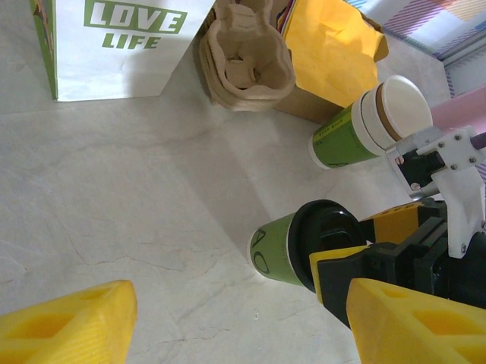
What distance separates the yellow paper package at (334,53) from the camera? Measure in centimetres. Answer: 47.9cm.
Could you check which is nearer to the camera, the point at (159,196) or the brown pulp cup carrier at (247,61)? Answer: The point at (159,196).
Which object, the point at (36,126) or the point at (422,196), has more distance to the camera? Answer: The point at (36,126).
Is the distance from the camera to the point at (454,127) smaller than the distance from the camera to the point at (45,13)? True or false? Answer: False.
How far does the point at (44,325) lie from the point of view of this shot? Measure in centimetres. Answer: 7.1cm.
